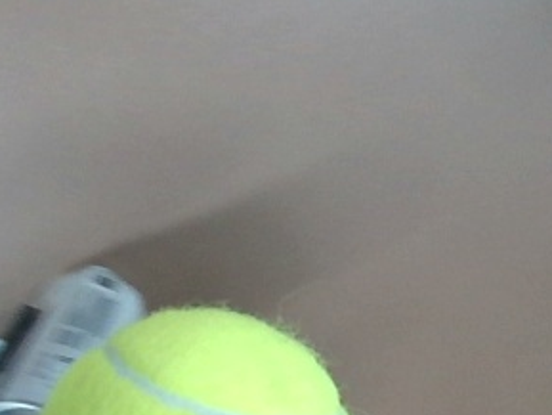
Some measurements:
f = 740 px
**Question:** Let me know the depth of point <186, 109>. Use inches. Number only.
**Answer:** 19.6

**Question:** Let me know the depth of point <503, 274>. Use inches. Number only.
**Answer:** 21.4

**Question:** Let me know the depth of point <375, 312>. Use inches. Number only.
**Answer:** 21.4

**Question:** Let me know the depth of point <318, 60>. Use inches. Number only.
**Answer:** 19.6

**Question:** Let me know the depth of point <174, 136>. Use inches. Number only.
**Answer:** 19.7

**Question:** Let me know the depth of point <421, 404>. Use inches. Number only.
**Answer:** 22.2

